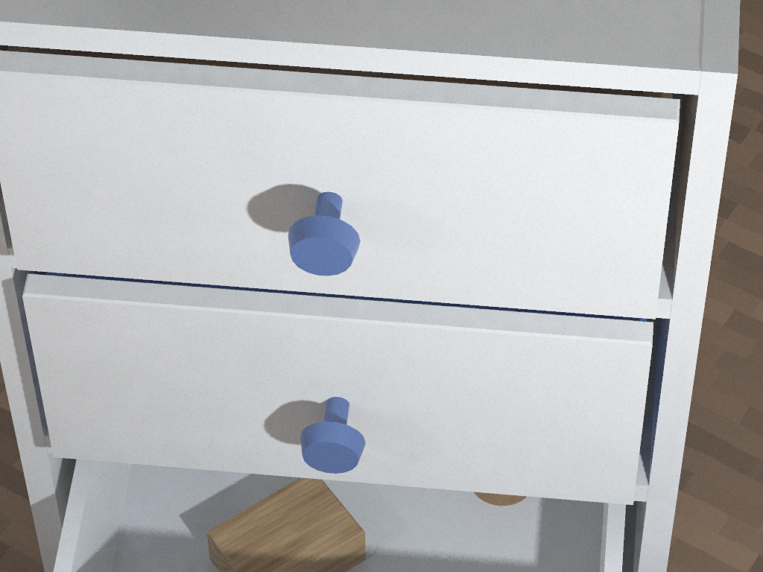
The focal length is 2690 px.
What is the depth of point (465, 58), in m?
0.99
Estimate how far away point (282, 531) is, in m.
1.31
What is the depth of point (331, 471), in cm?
114.5
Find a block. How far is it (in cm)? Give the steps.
Position in the image: (290, 533)
Opposite edges: (219, 524), (358, 524)
Apparent size = 358 − 219 = 139 px
Actual size ≈ 6.8 cm
Depth = focal length × actual size / apparent size = 2690 × 6.8 / 139 = 131.6 cm
